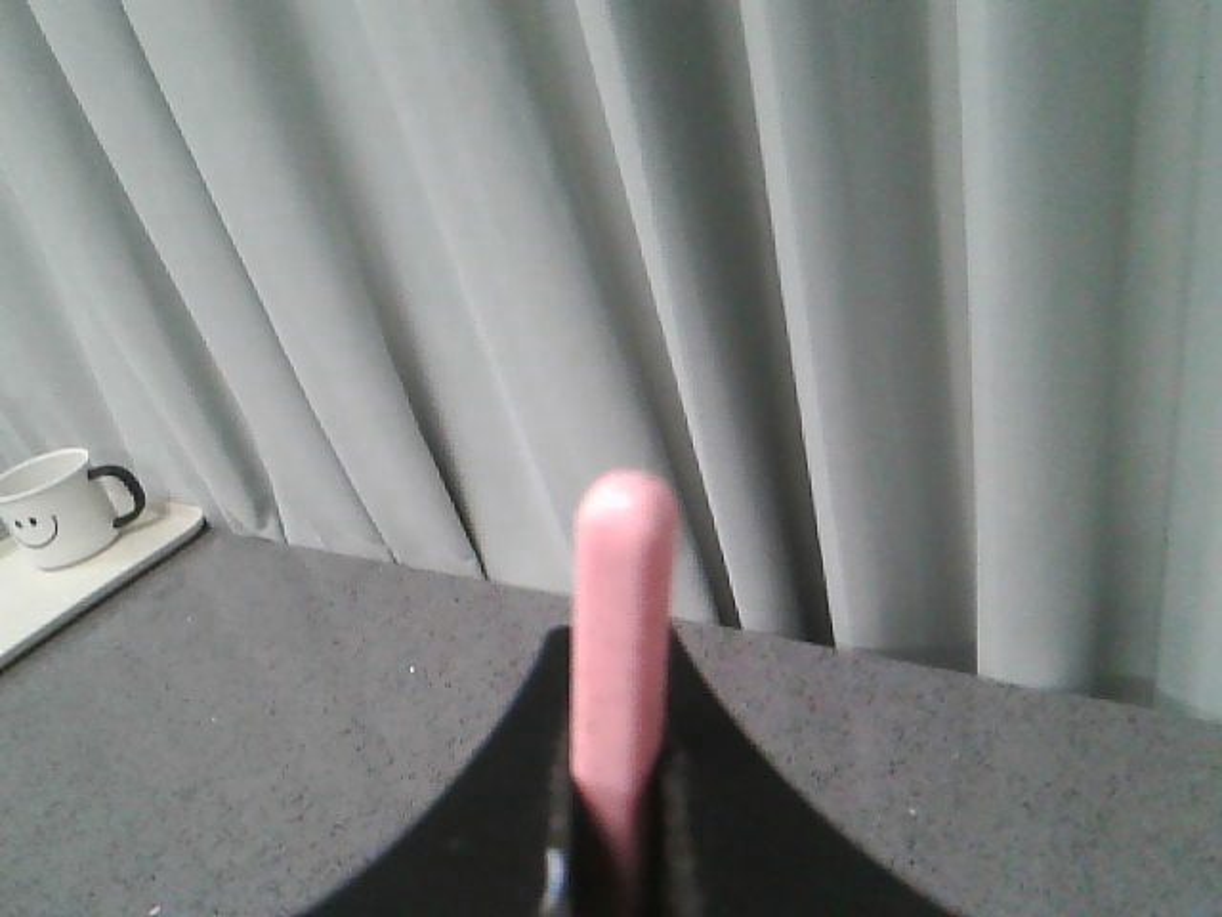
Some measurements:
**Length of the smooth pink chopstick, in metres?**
0.033 m

